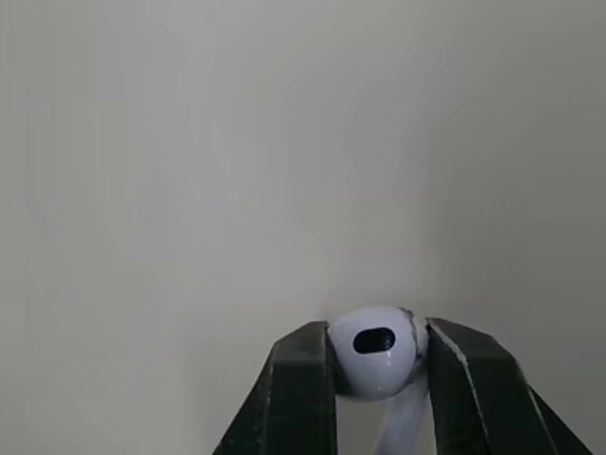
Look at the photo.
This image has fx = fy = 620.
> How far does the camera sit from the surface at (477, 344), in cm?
8.3 cm from the camera.
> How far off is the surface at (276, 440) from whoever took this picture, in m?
Estimated at 0.067 m.
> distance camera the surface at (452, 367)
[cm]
The camera is 8.1 cm from the surface at (452, 367).
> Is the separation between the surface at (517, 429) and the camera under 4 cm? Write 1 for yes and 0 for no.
0
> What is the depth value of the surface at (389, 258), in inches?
Its depth is about 4.2 in.
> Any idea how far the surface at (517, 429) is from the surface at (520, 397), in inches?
Around 0.2 in, point to point.
